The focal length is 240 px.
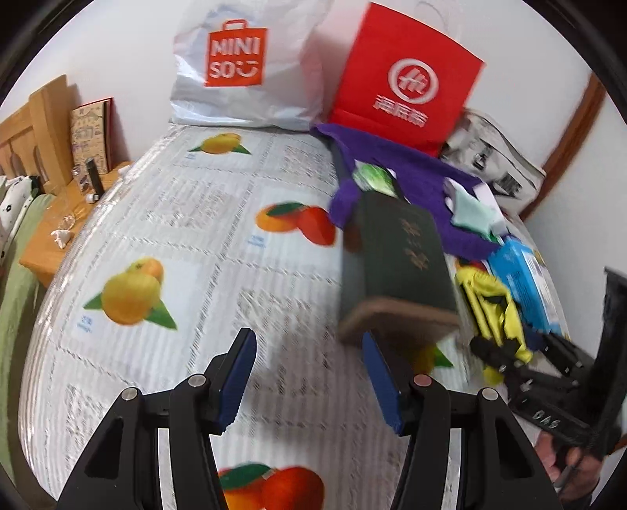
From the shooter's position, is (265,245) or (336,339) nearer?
(336,339)

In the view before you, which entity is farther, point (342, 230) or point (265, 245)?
point (342, 230)

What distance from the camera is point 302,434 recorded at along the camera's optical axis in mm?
128

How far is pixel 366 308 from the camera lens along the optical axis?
13.8cm

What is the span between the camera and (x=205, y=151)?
0.929 ft

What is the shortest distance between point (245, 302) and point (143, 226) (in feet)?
0.429

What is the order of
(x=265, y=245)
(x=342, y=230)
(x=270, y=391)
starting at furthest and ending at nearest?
1. (x=342, y=230)
2. (x=265, y=245)
3. (x=270, y=391)

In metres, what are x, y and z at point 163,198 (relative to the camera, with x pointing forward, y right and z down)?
(0.217, -0.159, -0.063)

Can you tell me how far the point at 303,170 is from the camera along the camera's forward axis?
0.989 ft

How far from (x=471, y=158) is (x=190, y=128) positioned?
54.1 centimetres

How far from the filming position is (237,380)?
0.082 meters

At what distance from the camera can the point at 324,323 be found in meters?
0.184

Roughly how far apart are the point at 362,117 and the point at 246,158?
23.0 centimetres

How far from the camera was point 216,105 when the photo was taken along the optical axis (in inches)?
11.59

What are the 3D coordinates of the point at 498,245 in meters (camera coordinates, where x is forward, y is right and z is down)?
(0.281, 0.273, -0.019)

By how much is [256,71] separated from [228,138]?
0.362ft

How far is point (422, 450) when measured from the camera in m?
0.042

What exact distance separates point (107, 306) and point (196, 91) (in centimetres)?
31.5

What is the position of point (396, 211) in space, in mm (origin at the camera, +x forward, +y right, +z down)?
(194, 70, -38)

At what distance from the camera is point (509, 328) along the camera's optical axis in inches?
6.49

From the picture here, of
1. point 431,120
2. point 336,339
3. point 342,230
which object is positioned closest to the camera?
point 336,339

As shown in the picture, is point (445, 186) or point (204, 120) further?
point (445, 186)
